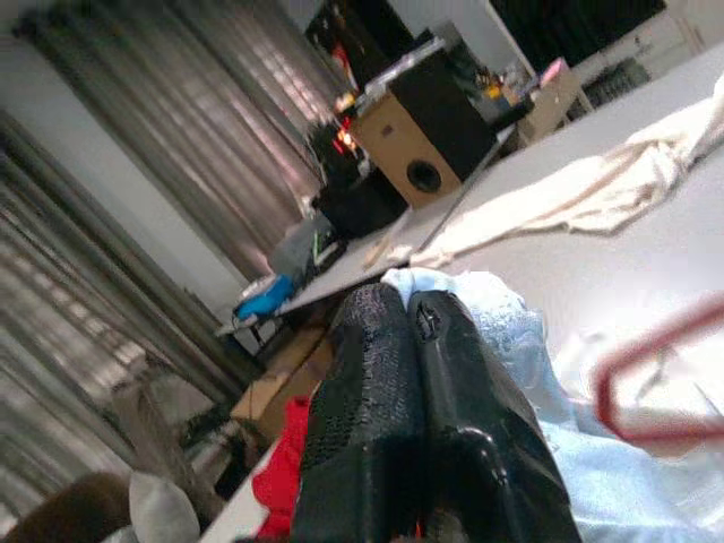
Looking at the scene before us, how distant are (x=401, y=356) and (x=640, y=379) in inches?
14.50

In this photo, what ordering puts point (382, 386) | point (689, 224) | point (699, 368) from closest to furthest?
1. point (382, 386)
2. point (699, 368)
3. point (689, 224)

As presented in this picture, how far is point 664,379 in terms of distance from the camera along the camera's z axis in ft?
1.148

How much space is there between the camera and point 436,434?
0.197 feet

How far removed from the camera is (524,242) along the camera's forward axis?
0.708m

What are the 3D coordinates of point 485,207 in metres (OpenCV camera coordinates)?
(0.227, -0.127, 0.888)

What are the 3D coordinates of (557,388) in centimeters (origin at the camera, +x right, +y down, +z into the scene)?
(4.7, 2.8, 11.4)

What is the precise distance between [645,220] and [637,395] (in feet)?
0.897

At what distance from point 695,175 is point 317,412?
2.085 feet

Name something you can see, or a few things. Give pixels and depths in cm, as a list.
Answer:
- white garment (498, 329): 10.6 cm

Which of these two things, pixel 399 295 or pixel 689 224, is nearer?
pixel 399 295

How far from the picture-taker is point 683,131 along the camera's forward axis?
58.9cm

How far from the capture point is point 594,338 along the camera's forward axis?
1.446ft

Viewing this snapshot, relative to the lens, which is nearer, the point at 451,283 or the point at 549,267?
the point at 451,283

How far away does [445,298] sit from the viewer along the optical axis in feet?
0.294

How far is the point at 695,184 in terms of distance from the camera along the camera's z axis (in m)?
0.531

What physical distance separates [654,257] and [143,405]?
120.8cm

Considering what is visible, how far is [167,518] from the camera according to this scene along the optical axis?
112.5 cm
